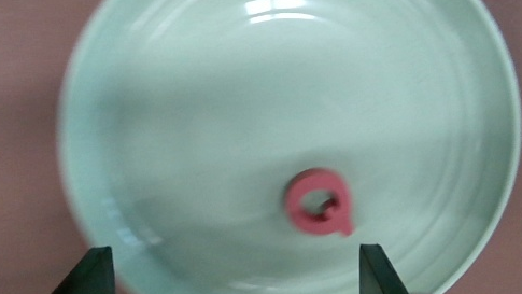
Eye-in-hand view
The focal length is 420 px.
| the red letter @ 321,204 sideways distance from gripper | right by 39 mm |
